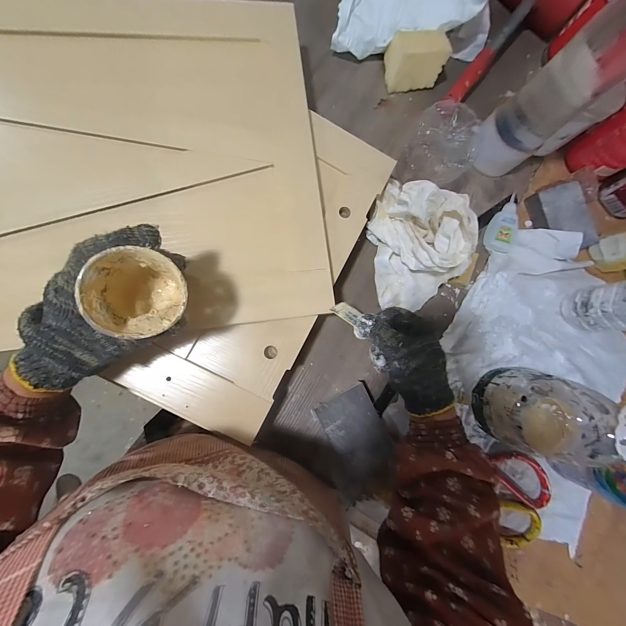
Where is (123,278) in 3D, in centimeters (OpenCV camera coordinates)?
(-16.4, -3.0, 23.2)

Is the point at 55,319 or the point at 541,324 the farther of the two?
the point at 541,324

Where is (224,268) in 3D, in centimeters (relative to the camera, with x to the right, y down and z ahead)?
(-9.5, -4.9, 29.0)

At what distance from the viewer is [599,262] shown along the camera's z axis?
1.376 ft

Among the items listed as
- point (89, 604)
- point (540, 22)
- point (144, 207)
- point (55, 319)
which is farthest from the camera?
point (540, 22)

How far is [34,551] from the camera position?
14.8 cm

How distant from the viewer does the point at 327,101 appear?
1.280 feet

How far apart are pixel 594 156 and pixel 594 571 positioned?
1.942 ft

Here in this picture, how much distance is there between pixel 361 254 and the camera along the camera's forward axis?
1.229 feet

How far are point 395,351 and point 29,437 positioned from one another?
0.324m

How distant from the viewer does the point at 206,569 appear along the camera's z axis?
0.513 ft

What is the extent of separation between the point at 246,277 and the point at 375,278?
0.178m

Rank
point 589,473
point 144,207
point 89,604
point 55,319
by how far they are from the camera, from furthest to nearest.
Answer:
point 589,473
point 144,207
point 55,319
point 89,604

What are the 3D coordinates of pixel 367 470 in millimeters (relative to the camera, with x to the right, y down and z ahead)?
(65, 189, 323)

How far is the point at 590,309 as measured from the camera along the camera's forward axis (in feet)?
1.207

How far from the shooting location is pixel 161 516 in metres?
0.166

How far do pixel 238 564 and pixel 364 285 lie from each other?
0.305 m

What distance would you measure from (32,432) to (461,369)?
1.508ft

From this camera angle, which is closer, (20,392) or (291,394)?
(20,392)

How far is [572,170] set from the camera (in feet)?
1.380

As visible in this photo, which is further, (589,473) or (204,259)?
(589,473)

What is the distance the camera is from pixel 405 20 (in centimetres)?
37.7

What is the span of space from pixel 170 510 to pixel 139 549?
22mm
